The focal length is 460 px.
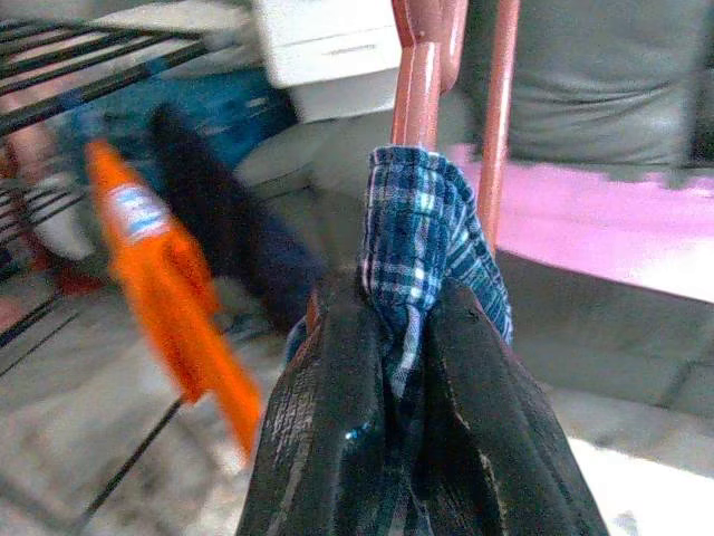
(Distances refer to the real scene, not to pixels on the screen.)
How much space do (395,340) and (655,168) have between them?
1183 millimetres

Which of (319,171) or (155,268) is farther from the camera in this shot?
(319,171)

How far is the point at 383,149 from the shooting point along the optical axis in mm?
79

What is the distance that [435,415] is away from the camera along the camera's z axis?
6.5 centimetres

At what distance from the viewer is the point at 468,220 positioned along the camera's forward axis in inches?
3.50

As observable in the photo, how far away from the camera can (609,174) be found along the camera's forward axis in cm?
100.1

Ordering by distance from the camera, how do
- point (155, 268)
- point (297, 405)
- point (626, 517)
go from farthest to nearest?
point (626, 517)
point (155, 268)
point (297, 405)

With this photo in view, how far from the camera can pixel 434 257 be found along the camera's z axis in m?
0.075

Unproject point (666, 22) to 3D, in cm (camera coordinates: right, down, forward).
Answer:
(67.2, -53.0, 97.3)

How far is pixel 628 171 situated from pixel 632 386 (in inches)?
18.71

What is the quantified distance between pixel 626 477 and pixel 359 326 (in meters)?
1.040

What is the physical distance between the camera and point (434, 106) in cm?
9.4

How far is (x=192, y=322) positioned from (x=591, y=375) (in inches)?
31.72

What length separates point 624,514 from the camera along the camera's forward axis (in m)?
0.826

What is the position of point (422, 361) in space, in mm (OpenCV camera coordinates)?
(10, 15, 71)

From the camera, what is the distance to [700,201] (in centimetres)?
88.0

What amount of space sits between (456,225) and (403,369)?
31 millimetres

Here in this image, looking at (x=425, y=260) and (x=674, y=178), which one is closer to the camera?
(x=425, y=260)

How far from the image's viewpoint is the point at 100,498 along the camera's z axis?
949 mm

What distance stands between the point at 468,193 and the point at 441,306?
22 millimetres

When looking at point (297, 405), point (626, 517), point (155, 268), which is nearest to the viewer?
point (297, 405)

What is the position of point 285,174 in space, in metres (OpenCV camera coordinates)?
(-0.155, -0.195, 0.955)

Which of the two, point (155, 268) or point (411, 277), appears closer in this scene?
point (411, 277)
